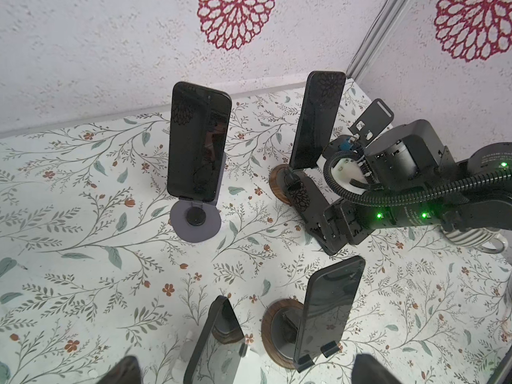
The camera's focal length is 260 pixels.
Is the wood-footed stand near <279, 332> to the right or left of the gripper in the image? Right.
In the image, does the gripper appear to the left of the phone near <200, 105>? Yes or no? No.
To place the wood-footed stand near <279, 332> at the phone, would a person move it down or up in the picture? Up.
